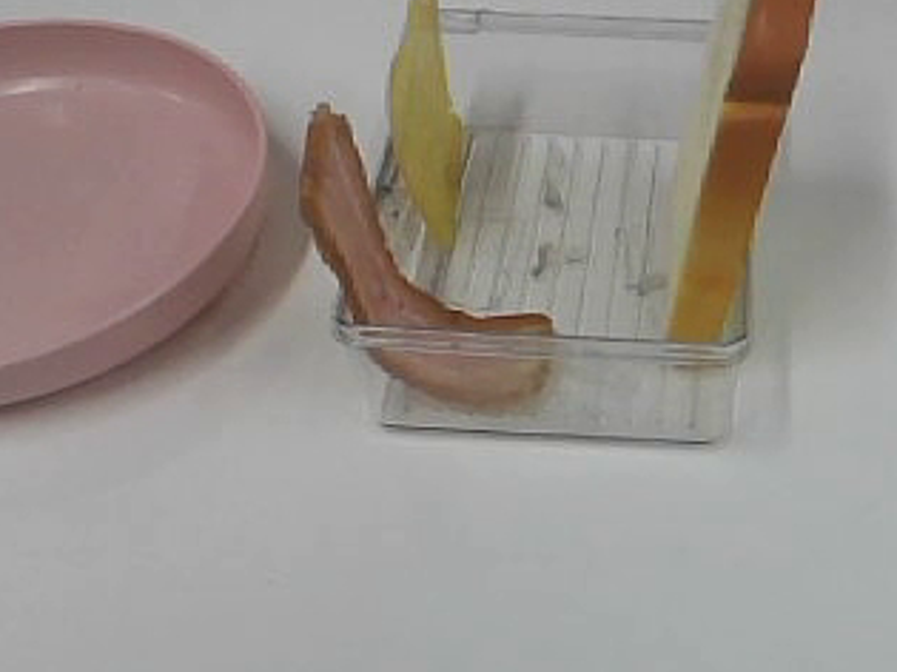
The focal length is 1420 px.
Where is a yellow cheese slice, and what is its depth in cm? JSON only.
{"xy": [422, 121], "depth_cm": 52.4}
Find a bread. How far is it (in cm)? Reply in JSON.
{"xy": [764, 7], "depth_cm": 42.2}
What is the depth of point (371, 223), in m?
0.463
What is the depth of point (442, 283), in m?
0.533
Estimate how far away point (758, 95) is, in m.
0.424
